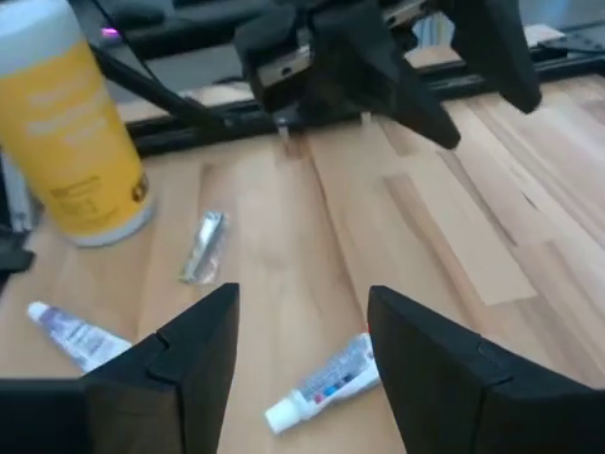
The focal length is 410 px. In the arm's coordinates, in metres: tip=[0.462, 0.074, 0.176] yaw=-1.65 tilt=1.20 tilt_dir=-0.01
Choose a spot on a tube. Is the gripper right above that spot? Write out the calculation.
Tube: at (323, 381)
Spot straight below the gripper: below the picture
Error right in the picture ~ -0.006 m
Error up in the picture ~ 0.061 m
Picture right, in the arm's axes = (cos(yaw), sin(yaw)) = (cos(-1.65), sin(-1.65)) = (-0.079, -0.997)
Picture up, in the arm's axes = (-sin(yaw), cos(yaw)) = (0.997, -0.079)
Move = error right * picture right + error up * picture up = -0.006 * (-0.079, -0.997) + 0.061 * (0.997, -0.079) = (0.061, 0.001) m
Goal = tip + move = (0.462, 0.074) + (0.061, 0.001) = (0.523, 0.075) m
Length of the move = sqrt(0.061**2 + 0.001**2) = 0.061 m
Lined up (within 0.02 m)? 0.061 >= 0.02, so no
